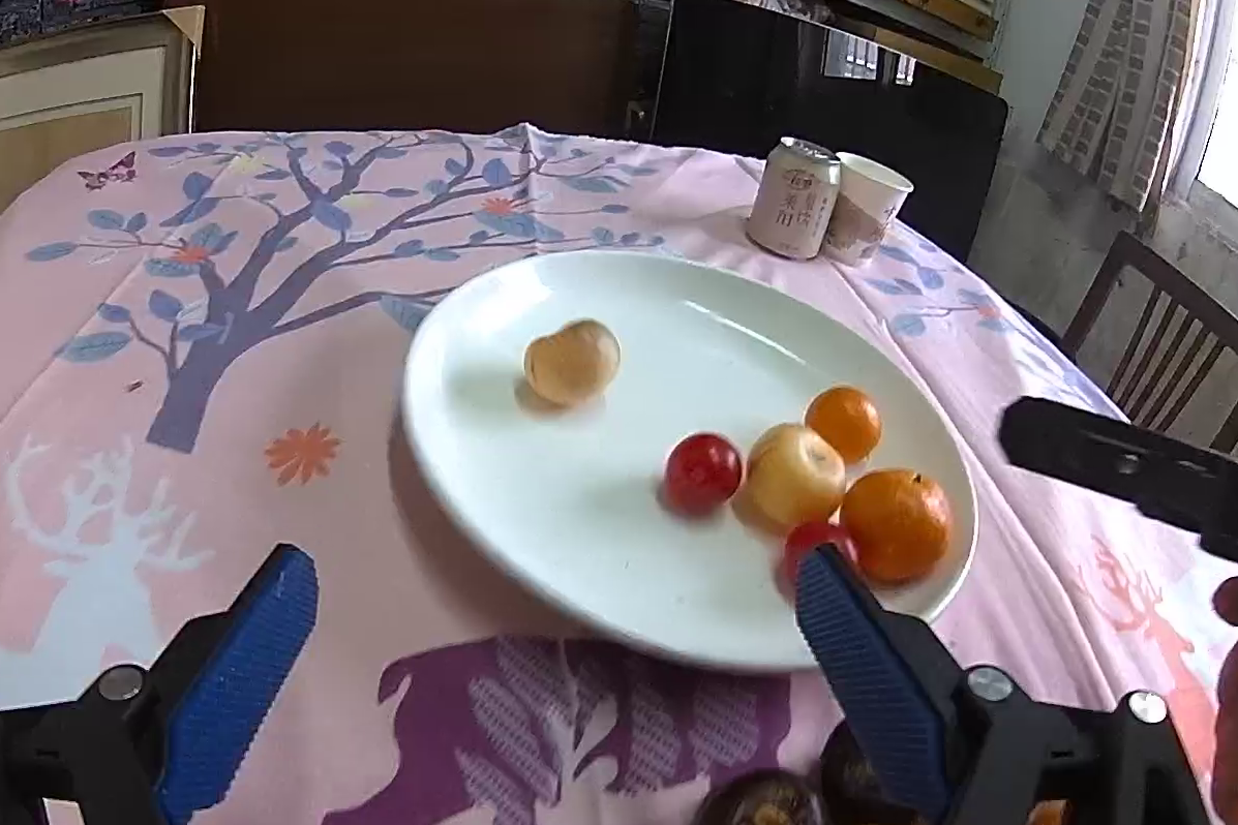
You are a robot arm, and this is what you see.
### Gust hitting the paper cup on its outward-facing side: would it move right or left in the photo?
left

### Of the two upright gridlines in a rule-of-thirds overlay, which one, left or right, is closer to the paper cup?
right

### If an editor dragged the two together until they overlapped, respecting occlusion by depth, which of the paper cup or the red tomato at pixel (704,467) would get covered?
the paper cup

